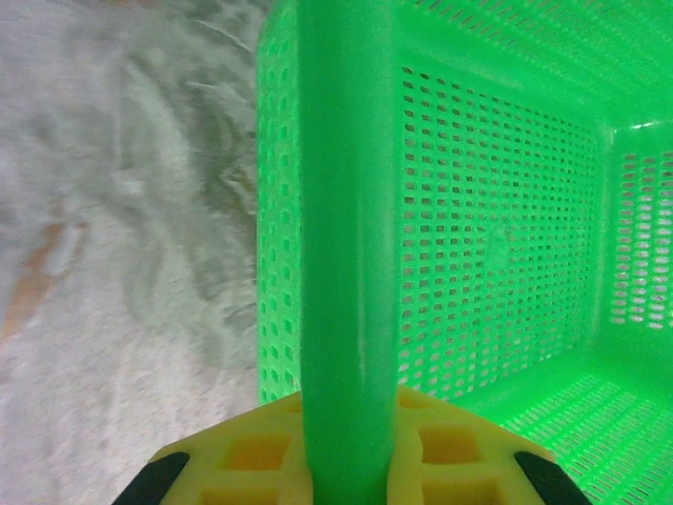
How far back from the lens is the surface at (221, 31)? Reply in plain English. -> Its depth is about 0.163 m.
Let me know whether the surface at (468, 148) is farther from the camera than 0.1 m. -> yes
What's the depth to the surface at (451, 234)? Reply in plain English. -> The camera is 0.207 m from the surface at (451, 234).
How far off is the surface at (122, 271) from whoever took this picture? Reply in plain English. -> The surface at (122, 271) sits about 0.163 m away.
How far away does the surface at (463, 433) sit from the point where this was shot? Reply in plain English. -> The depth is 0.066 m.
